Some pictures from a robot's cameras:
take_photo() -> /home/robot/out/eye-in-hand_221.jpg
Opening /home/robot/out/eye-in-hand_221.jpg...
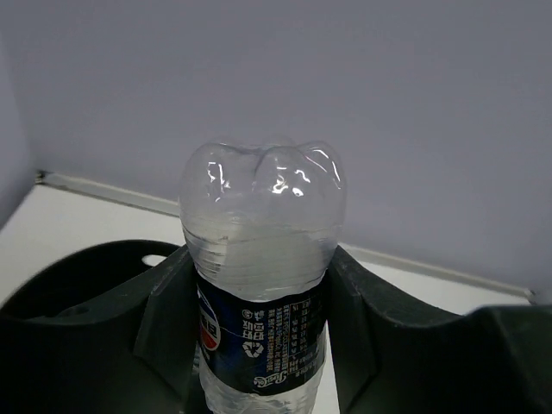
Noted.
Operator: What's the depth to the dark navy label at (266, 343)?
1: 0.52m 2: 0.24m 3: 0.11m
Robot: 3
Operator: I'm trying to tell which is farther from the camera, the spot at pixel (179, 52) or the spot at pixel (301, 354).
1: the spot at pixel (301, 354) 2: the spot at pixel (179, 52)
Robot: 2
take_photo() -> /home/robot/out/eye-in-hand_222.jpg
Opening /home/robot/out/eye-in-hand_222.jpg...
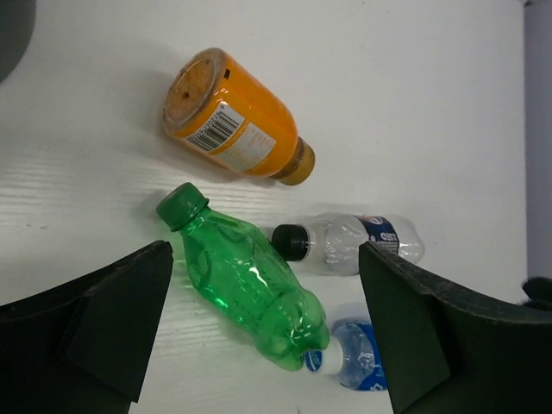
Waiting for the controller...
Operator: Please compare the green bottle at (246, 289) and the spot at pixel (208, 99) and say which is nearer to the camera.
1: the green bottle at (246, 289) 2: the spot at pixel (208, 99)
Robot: 2
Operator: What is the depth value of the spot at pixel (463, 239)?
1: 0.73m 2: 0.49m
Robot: 2
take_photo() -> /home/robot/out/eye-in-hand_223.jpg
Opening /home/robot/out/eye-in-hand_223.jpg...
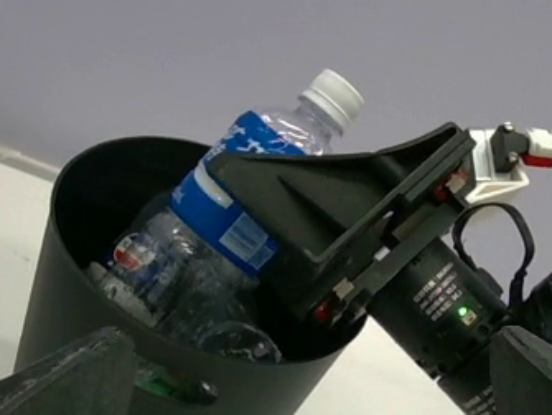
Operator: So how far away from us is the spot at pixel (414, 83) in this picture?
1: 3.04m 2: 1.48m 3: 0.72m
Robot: 3
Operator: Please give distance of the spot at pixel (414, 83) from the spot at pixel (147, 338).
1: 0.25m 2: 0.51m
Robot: 2
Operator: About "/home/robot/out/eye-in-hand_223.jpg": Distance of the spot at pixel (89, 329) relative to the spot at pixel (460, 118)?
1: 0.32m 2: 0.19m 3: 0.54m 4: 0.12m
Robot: 3
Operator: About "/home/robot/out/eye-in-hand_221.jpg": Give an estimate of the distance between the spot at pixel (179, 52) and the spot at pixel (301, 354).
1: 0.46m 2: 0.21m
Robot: 1
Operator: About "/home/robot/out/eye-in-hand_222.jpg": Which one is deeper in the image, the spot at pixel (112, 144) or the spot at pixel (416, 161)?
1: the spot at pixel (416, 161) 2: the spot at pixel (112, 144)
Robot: 1
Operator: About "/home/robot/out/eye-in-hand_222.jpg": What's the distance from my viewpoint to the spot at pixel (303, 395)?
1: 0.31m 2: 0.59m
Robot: 1
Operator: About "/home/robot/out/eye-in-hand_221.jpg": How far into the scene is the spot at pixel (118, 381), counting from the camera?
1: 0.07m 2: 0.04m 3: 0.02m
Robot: 1
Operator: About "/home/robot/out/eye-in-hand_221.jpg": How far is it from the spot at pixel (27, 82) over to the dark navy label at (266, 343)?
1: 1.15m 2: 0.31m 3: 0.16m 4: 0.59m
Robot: 4
